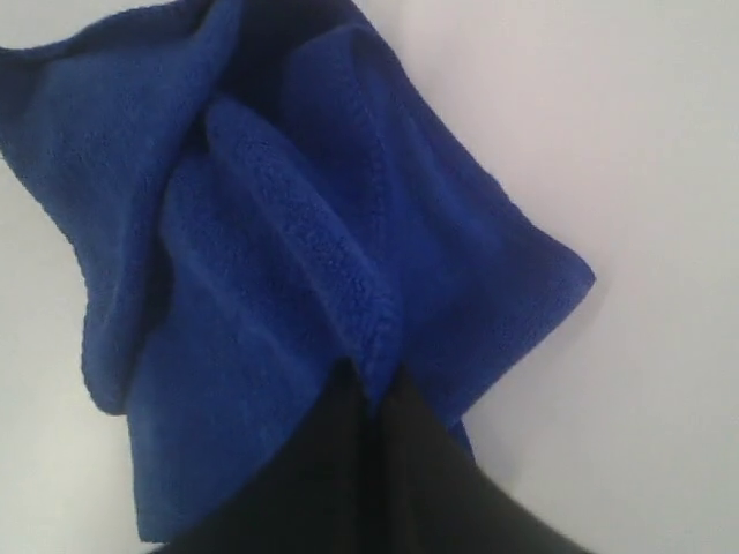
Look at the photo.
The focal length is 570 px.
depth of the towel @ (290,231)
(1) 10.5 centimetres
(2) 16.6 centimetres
(2)
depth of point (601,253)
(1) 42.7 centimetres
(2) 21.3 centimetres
(2)
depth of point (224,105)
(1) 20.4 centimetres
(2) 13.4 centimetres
(1)
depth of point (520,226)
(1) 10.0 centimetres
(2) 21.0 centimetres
(2)
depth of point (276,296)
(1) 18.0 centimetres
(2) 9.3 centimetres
(1)
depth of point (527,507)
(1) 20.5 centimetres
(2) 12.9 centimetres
(1)
